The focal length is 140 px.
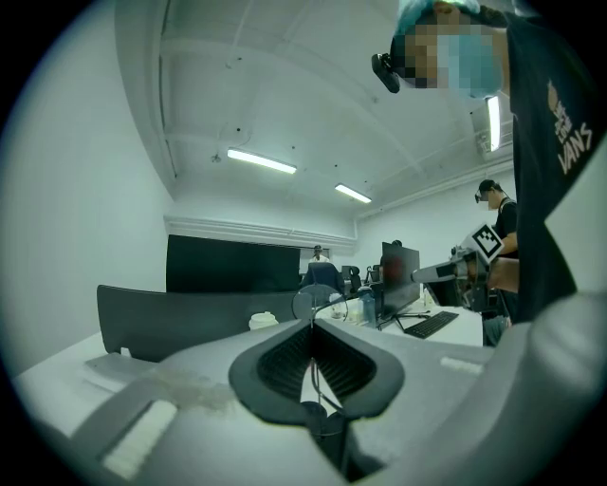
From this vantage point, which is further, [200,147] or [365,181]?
[365,181]

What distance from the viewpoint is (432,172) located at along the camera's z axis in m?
2.469

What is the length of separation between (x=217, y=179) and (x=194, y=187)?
0.563 meters

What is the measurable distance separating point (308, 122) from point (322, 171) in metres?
1.207

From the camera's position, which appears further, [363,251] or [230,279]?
[363,251]

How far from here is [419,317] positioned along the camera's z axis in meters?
0.729

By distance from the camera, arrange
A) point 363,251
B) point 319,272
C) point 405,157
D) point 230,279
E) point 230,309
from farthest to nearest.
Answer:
point 363,251 > point 405,157 > point 319,272 > point 230,279 > point 230,309

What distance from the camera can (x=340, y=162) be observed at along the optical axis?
2.793 metres

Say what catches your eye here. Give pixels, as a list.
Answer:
- teal head covering (428, 7)
- glasses (314, 302)

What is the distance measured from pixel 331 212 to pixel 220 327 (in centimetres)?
427.9

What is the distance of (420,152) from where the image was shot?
2102 millimetres

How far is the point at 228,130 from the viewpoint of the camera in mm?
1909

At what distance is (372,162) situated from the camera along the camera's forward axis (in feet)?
8.867

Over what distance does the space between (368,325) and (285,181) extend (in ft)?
11.452

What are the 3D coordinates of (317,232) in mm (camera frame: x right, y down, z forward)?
(286, -404, 3866)

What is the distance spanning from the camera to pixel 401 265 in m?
0.711

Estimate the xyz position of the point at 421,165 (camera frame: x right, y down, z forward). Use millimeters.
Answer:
(2562, -1819, 2421)

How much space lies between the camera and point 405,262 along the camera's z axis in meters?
0.746
